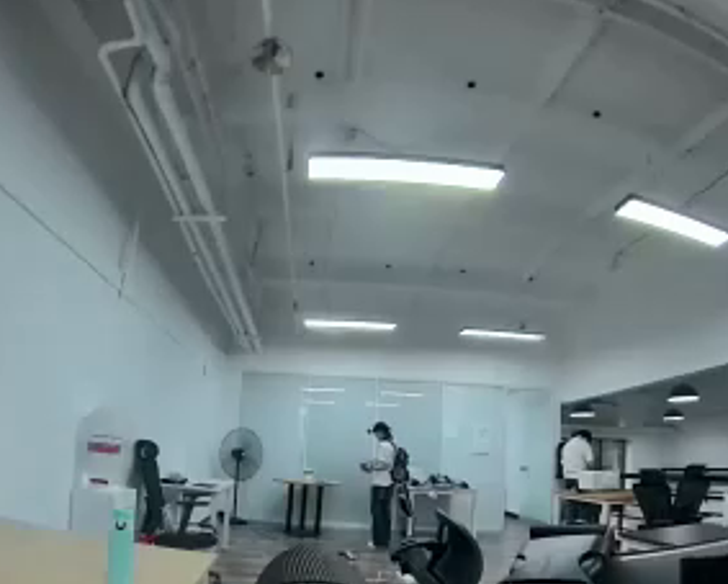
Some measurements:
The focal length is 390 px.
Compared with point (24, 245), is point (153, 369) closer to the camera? no
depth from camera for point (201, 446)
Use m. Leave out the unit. 4.49
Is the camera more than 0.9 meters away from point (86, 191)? yes
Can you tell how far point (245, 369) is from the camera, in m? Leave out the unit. 5.93
